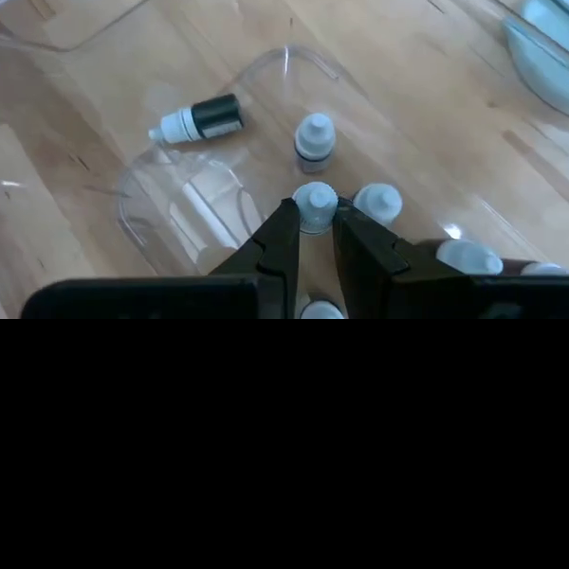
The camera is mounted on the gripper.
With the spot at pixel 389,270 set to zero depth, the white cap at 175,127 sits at 0.099 m.
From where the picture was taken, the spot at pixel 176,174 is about 0.171 m away.
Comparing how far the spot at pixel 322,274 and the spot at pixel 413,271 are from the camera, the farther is the spot at pixel 322,274.
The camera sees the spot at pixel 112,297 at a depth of 0.035 m.
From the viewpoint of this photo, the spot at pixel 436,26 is 0.195 m away.
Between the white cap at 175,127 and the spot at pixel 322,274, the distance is 0.107 m.
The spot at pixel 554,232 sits 0.161 m from the camera.
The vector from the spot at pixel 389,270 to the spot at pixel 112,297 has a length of 0.047 m.
